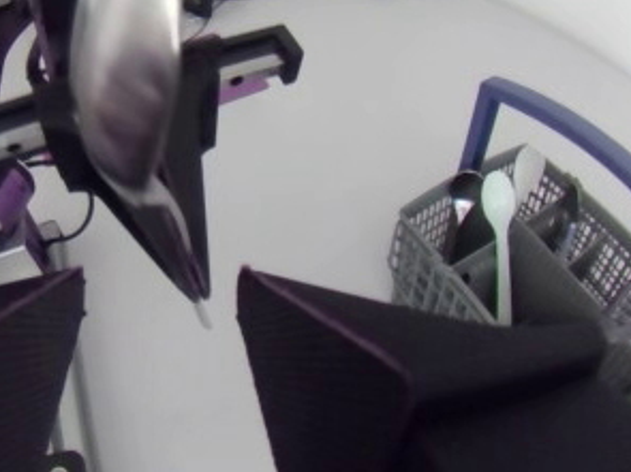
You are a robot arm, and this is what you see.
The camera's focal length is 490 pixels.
Q: Let me know the depth of the spot at pixel (360, 67).
Options: 24.4cm | 72.4cm | 42.0cm | 124.8cm
A: 72.4cm
Q: Tell me how far it is between the spot at pixel (219, 449) and the spot at pixel (144, 383).
Options: 2.2cm | 1.1cm | 4.6cm | 9.3cm
A: 9.3cm
Q: What is the distance between the camera and the spot at pixel (193, 129)?
Options: 31.9cm | 16.8cm
A: 16.8cm
Q: What is the range offset of the spot at pixel (531, 163) behind the spot at pixel (9, 107)?
Options: 13.5cm | 22.6cm | 8.1cm
A: 22.6cm
Q: What is the distance between the camera and the spot at pixel (118, 366)?
Options: 20.4cm | 5.3cm | 10.4cm | 40.3cm
A: 40.3cm
Q: Give me the depth of the spot at pixel (219, 449).
Options: 9.3cm | 35.4cm | 4.8cm | 18.2cm
A: 35.4cm
Q: Along the viewing direction, how far away is the spot at pixel (144, 383)?
Options: 39.3cm | 77.7cm
A: 39.3cm
Q: how far is the spot at pixel (360, 67) from the spot at pixel (531, 163) in real life
Options: 41.0cm | 19.9cm
A: 41.0cm
